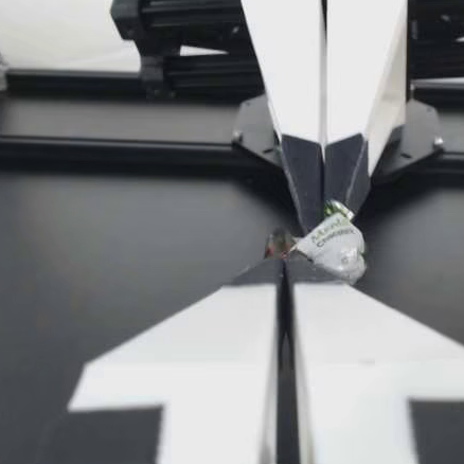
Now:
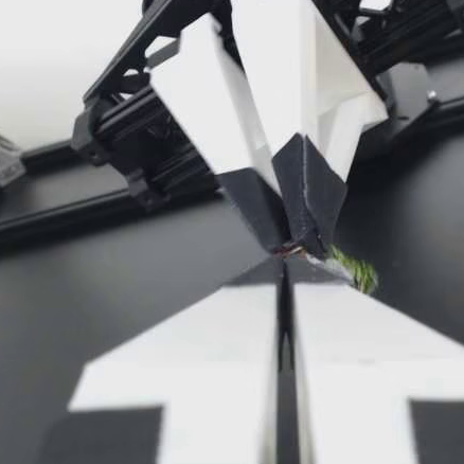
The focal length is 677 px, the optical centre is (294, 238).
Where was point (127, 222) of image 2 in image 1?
[100, 173]
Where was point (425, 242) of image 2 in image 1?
[395, 282]
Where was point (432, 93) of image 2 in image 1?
[439, 140]
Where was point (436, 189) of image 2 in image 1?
[418, 233]
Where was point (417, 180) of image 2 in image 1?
[401, 220]
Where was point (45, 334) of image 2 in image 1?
out of view
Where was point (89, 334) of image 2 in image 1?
[34, 275]
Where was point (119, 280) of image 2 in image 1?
[78, 229]
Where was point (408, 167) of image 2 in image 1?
[395, 204]
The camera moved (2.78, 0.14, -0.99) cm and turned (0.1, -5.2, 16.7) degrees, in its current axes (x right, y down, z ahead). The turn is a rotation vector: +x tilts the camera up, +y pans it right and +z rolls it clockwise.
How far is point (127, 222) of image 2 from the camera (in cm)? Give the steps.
Match in image 1: (100, 173)
Lens distortion: small
Corrected for the turn = (100, 173) rotated by (-0.1, 5.2, -16.7) degrees = (154, 224)
Disparity in x = 154 − 127 = 27 px
Pixels from centre = 154 − 294 = -140 px
Depth = (focal length × move right − pixels from centre × move ahead) ÷ disparity = (677 × 2.78 − (-140) × (-0.99)) ÷ 27 = (1882.06 − 138.6) ÷ 27 = 1743.46 ÷ 27 = 64.6 cm
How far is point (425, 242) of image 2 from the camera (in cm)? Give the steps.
Match in image 1: (395, 282)
Lens distortion: small
Corrected for the turn = (395, 282) rotated by (-0.1, 5.2, -16.7) degrees = (467, 244)
Disparity in x = 467 − 425 = 42 px
Pixels from centre = 467 − 294 = 173 px
Depth = (focal length × move right − pixels from centre × move ahead) ÷ disparity = (677 × 2.78 − 173 × (-0.99)) ÷ 42 = (1882.06 − (-171.27)) ÷ 42 = 2053.33 ÷ 42 = 48.9 cm
